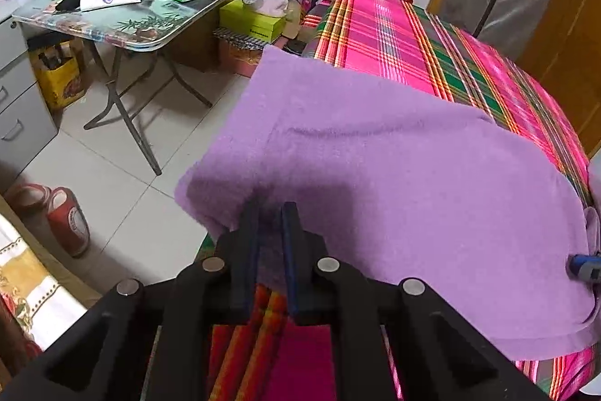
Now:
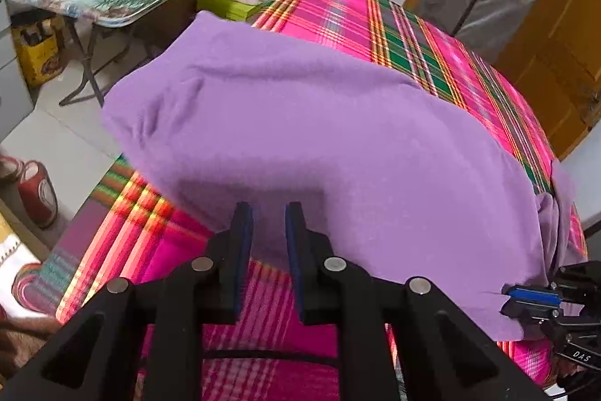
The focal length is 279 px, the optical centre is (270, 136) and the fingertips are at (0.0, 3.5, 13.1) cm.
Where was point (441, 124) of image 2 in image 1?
[514, 158]
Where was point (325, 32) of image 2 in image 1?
[385, 58]
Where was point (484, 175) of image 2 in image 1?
[546, 199]
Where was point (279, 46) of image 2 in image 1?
[371, 90]
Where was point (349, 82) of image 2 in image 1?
[440, 128]
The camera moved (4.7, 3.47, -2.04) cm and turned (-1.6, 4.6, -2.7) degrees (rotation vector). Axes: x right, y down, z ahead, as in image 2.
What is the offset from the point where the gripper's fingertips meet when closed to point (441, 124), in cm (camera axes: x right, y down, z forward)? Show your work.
Match in image 1: (514, 158)
Lens distortion: too large to triangulate
Estimated depth ≈ 20.8 cm
Right of the camera ≈ 14.7 cm
Down from the camera ≈ -1.0 cm
From the fingertips = (right, down, depth) - fingertips = (14.7, -1.0, 20.8) - (0.0, 3.5, 13.1) = (14.7, -4.5, 7.7) cm
Would closing now pinch that exact spot? no
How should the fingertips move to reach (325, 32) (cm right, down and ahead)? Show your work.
Match in image 1: (385, 58)
Lens distortion: too large to triangulate
Estimated depth ≈ 33.0 cm
Right of the camera ≈ 6.9 cm
Down from the camera ≈ -13.0 cm
From the fingertips = (right, down, depth) - fingertips = (6.9, -13.0, 33.0) - (0.0, 3.5, 13.1) = (6.9, -16.5, 19.9) cm
Would closing now pinch that exact spot? no
